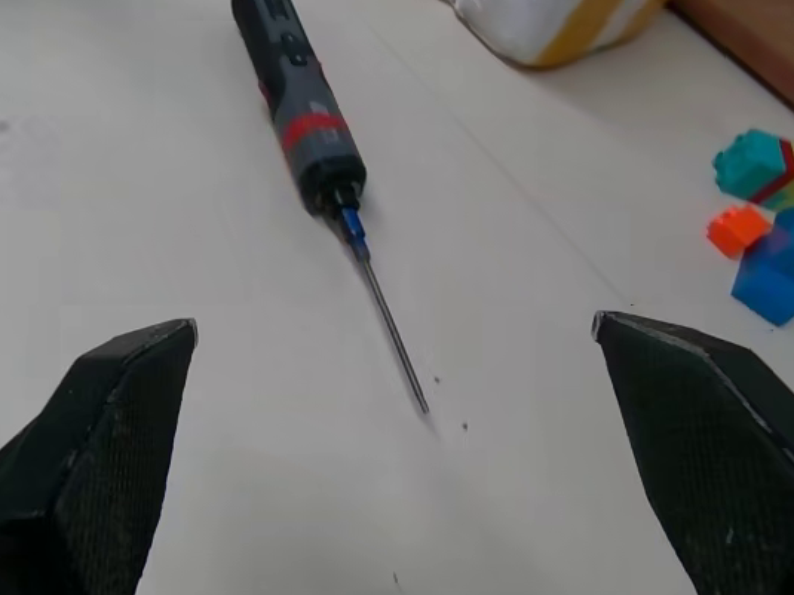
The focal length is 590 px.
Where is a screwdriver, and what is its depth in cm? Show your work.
Pixel: (324, 159)
Edge pixels: (305, 207), (365, 181)
Apparent size = √((365 - 305)² + (207 - 181)²) = 65 px
Actual size ≈ 3.2 cm
Distance from the camera = focal length · actual size / apparent size = 590 · 3.2 / 65 = 29.0 cm
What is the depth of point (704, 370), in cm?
7.4
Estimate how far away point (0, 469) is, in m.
0.061
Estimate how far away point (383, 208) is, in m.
0.302
